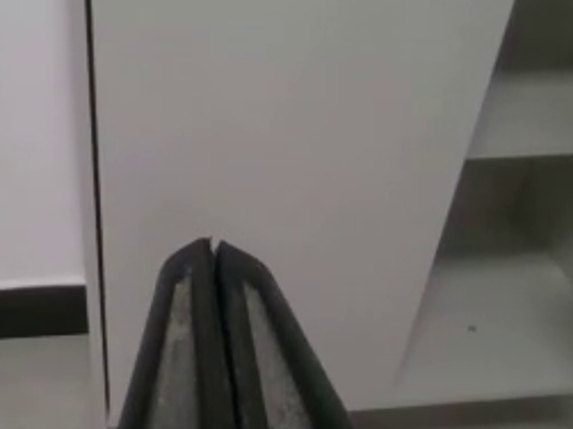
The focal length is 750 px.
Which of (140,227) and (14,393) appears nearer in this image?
(140,227)

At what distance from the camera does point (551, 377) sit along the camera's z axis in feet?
2.24

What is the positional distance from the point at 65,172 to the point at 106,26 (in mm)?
332

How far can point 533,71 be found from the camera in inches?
27.81

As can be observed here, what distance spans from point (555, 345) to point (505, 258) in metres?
0.11

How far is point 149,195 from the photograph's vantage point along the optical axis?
447mm

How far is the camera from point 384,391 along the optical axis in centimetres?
61.8

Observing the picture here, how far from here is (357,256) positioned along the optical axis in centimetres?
52.4

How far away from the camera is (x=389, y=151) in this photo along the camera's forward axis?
1.582 feet

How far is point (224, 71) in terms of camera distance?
420 mm

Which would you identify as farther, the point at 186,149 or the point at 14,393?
the point at 14,393

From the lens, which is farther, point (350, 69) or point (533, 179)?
point (533, 179)

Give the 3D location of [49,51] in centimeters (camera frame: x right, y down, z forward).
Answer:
(-20.5, -14.1, 63.0)

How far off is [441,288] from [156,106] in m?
0.42

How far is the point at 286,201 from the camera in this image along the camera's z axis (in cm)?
48.0

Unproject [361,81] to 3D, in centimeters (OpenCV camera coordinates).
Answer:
(3.9, -7.5, 44.9)

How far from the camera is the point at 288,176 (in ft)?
1.54

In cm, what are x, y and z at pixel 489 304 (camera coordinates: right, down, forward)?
(18.7, 8.7, 74.4)

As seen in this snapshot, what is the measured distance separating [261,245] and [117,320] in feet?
0.36

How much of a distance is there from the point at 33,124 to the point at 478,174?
0.47 meters

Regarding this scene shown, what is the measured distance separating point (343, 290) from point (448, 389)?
18.1 cm
